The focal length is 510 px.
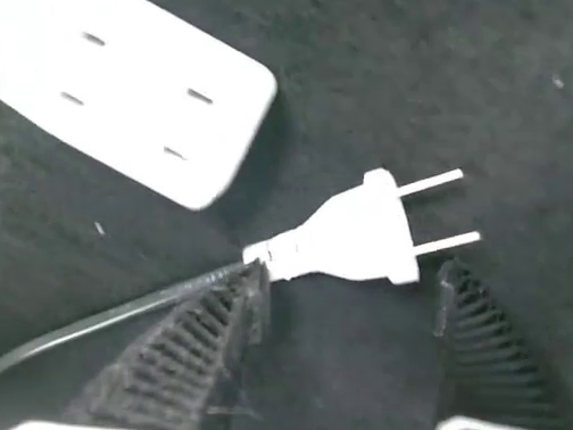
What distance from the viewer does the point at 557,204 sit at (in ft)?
0.356

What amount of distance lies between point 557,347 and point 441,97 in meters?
0.064

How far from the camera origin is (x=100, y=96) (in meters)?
0.108

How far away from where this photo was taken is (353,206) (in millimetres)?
112

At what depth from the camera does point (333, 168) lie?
113 millimetres

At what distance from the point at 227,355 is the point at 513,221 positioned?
2.62 inches

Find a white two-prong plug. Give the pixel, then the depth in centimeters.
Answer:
(343,237), 11.4 centimeters

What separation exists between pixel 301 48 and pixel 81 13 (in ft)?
0.147

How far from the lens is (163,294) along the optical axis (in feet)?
0.416

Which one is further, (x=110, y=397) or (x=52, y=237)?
(x=52, y=237)

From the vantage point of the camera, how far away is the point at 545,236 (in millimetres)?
111

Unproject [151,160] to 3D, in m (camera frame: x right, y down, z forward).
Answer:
(-0.028, -0.011, 0.110)

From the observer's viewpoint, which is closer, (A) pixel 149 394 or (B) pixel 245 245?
(A) pixel 149 394

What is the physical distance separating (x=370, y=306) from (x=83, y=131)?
7.4 cm

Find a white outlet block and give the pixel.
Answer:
(127, 79)

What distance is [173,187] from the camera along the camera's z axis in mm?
111

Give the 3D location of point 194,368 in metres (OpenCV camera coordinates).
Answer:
(-0.016, 0.027, 0.094)

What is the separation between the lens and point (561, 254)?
0.366ft
